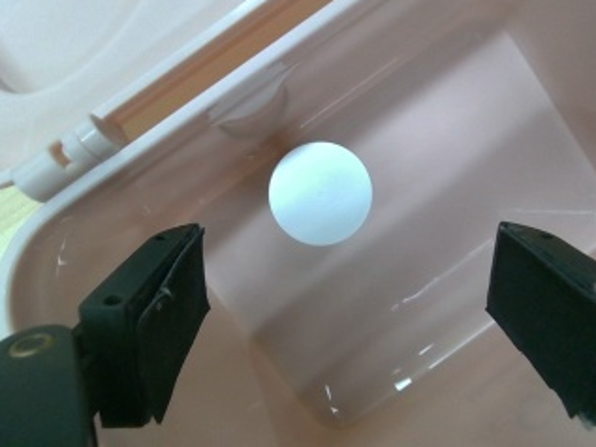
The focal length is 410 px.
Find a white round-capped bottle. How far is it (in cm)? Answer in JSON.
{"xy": [320, 192], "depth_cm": 15.6}
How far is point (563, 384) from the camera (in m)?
0.075
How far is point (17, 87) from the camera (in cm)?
10.9
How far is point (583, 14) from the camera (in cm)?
18.0
